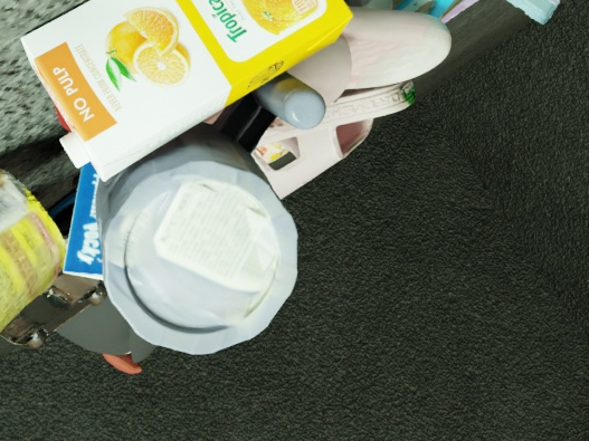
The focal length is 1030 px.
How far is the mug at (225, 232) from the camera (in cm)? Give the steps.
Edges: (258, 89), (256, 335)
Physical size ≈ 10.9 cm
Size in the image = √((258 - 256)² + (335 - 89)²) = 246 px
Depth = focal length × physical size / size in the image = 1030 × 10.9 / 246 = 45.6 cm
